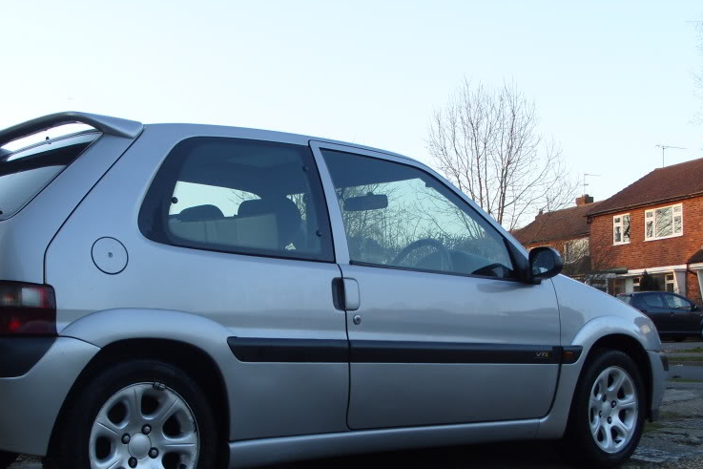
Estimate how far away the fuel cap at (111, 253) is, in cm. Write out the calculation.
Edge pixels: (109, 237), (109, 274)
Real size ~ 11.1 cm
Apparent size = 274 - 237 = 37 px
Focal length ~ 990 px
Distance from the camera = focal length * real size / apparent size = 990 * 11.1 / 37 = 297.0 cm
